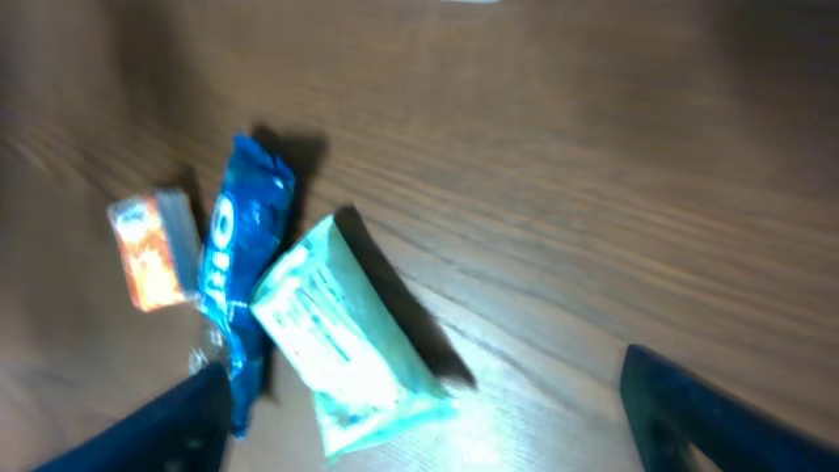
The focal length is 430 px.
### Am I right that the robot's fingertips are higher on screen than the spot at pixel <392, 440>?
yep

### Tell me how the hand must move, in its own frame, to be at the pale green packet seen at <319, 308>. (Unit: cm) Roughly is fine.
5 cm left, 6 cm down and 11 cm forward

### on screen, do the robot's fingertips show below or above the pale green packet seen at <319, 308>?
below

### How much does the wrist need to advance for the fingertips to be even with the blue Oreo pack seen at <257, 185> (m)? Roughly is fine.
0.16 m

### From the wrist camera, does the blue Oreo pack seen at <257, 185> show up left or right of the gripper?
left

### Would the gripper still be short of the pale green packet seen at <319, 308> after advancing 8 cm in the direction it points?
yep

